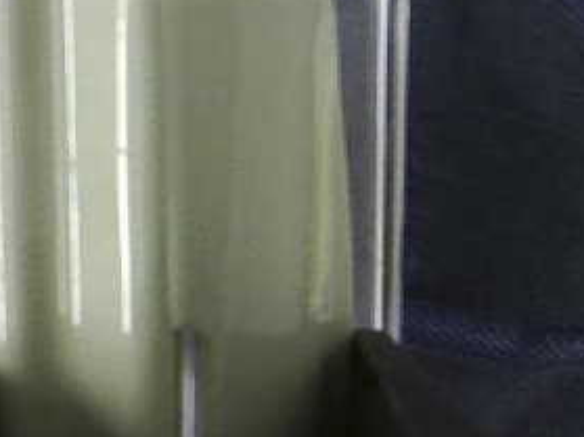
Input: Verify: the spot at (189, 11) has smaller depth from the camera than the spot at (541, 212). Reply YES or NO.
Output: YES.
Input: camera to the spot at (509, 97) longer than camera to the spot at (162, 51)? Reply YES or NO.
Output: YES.
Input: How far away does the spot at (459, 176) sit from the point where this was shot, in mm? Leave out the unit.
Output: 305
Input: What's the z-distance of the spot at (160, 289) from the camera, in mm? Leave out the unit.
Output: 85
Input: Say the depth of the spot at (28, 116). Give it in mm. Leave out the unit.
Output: 87
